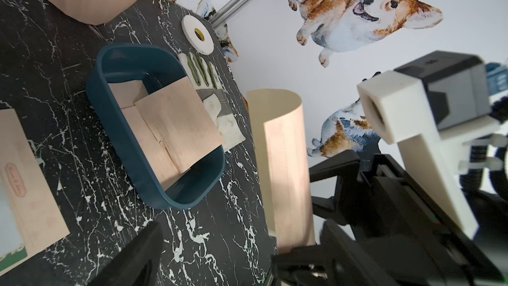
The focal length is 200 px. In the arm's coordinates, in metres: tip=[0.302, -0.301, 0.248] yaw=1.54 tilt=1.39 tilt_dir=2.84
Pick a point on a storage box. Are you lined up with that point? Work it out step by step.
Storage box: at (109, 115)
Where the gripper would land if lowered straight down: (43, 281)
Error right in the picture ~ -0.034 m, ignoring height (the point only appears right of the landing spot because of the viewpoint)
Error up in the picture ~ 0.152 m
Picture right, in the arm's axes = (cos(yaw), sin(yaw)) = (cos(1.54), sin(1.54)) = (0.031, 1.000)
Picture up, in the arm's axes = (-sin(yaw), cos(yaw)) = (-1.000, 0.031)
Move = error right * picture right + error up * picture up = -0.034 * (0.031, 1.000) + 0.152 * (-1.000, 0.031) = (-0.153, -0.029) m
New position = tip + move = (0.302, -0.301) + (-0.153, -0.029) = (0.149, -0.330) m
Length of the move = sqrt((-0.153)**2 + (-0.029)**2) = 0.156 m
Lined up (within 0.02 m)? 0.156 >= 0.02, so no
